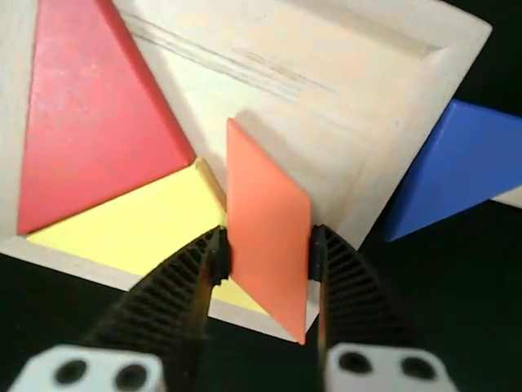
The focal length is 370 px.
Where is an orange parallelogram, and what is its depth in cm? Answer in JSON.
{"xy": [265, 205], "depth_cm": 11.6}
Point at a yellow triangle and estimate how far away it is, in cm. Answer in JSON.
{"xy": [139, 224], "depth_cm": 12.4}
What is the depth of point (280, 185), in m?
0.114
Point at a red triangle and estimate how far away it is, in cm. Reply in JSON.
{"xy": [90, 122], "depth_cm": 10.9}
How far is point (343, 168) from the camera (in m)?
0.120
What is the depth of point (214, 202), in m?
0.120
